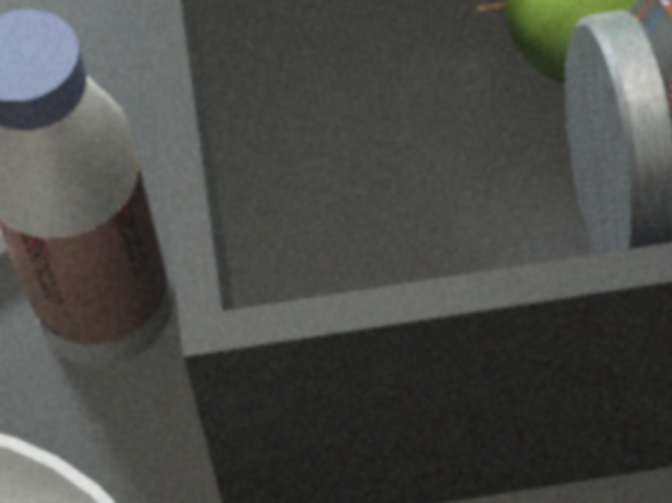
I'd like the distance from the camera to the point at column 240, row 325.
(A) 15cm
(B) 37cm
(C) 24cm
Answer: (B) 37cm
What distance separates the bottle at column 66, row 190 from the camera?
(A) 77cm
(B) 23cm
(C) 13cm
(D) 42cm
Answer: (D) 42cm
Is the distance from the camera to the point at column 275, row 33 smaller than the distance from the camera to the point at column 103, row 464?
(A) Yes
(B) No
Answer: (B) No
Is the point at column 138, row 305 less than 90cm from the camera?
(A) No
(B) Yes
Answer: (B) Yes
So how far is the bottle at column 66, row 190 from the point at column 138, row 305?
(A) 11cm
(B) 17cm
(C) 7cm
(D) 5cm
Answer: (C) 7cm
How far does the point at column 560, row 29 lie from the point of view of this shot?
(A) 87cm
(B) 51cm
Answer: (B) 51cm
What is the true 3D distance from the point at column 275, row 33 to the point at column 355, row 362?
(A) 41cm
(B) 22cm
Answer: (B) 22cm
